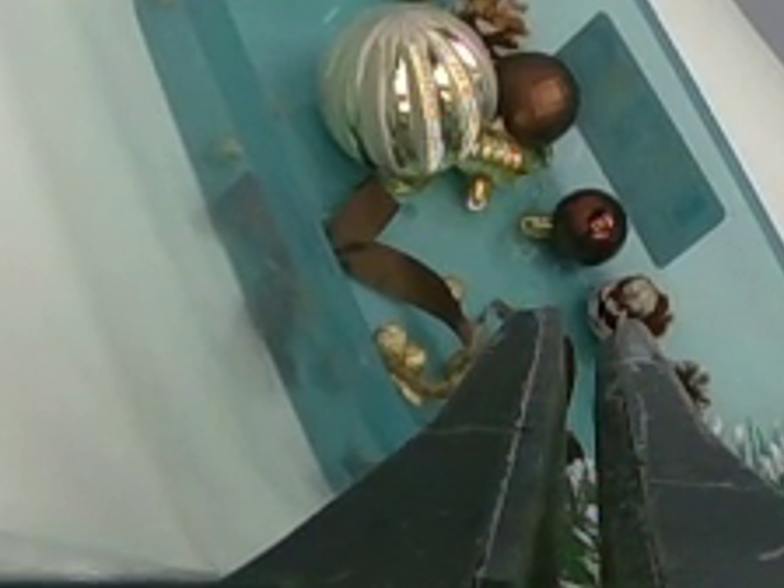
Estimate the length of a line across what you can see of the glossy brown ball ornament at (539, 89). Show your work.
Actual size ≈ 4.6 cm
Edges: (539, 54), (539, 148)
Size in the image = 148 − 54 = 94 px
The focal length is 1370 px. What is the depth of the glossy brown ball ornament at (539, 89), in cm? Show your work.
Distance = focal length × actual size ÷ size in the image = 1370 × 4.6 ÷ 94 = 67.0 cm
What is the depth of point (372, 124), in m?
0.58
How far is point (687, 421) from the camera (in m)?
0.11
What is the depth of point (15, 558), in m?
0.42
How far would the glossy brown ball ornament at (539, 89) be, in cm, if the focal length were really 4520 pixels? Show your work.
Distance = focal length × actual size ÷ size in the image = 4520 × 4.6 ÷ 94 = 221.2 cm
